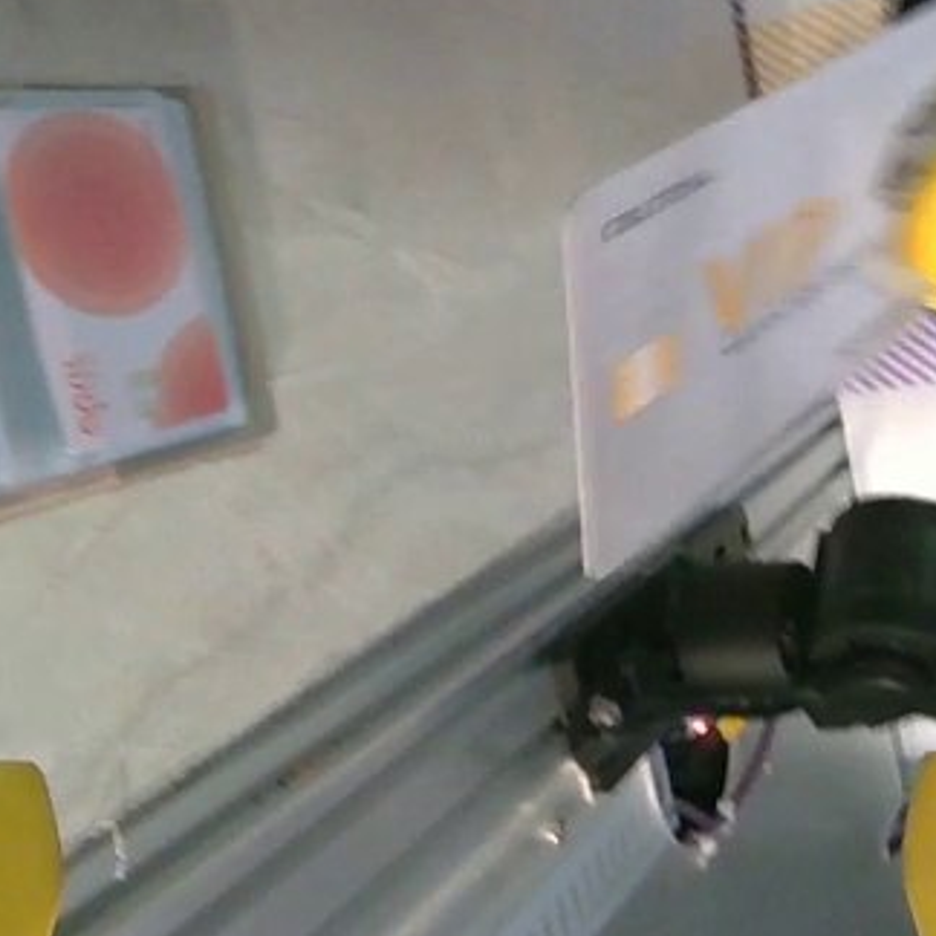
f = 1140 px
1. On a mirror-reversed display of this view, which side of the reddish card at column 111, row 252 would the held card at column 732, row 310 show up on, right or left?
Left
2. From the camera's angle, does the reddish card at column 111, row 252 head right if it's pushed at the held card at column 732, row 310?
Yes
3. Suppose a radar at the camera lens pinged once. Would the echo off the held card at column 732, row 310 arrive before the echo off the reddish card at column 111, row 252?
Yes
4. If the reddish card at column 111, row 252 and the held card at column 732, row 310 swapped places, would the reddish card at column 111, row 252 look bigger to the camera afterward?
Yes
